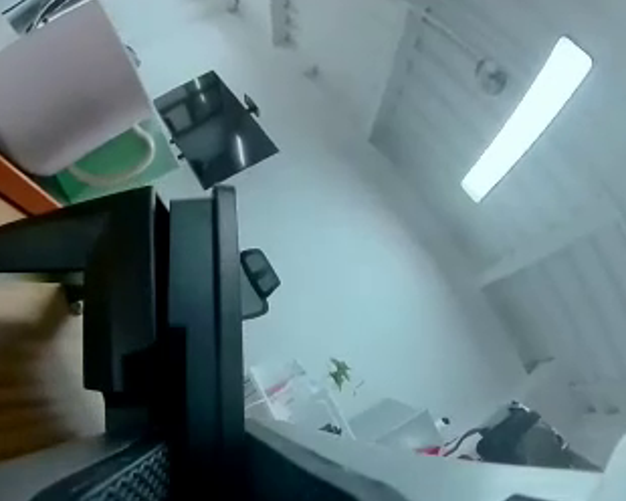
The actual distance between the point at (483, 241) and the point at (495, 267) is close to 0.32 m.
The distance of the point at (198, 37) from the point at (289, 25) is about 1.20 m.
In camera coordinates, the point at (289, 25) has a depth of 3.20 m.
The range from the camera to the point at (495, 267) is 2.42 m.
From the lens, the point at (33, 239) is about 0.08 m away.
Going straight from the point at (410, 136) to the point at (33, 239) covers 3.08 m.
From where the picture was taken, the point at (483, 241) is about 2.67 m away.
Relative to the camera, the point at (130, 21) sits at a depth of 3.03 m.
